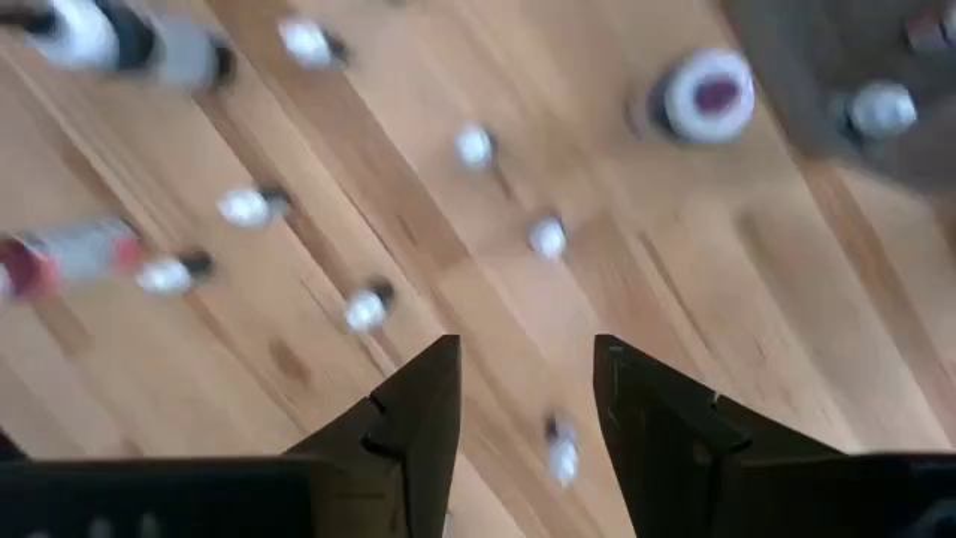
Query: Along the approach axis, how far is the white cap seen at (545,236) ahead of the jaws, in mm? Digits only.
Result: 141
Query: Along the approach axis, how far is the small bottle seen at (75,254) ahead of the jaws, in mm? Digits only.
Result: 168
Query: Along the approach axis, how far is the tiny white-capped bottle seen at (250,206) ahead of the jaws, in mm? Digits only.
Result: 167
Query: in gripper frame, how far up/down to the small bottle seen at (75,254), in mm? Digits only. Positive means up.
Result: -32
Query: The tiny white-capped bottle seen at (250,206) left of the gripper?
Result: Yes
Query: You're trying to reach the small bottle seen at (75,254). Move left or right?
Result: left
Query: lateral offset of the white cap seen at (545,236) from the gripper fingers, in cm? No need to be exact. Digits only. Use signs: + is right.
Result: +2
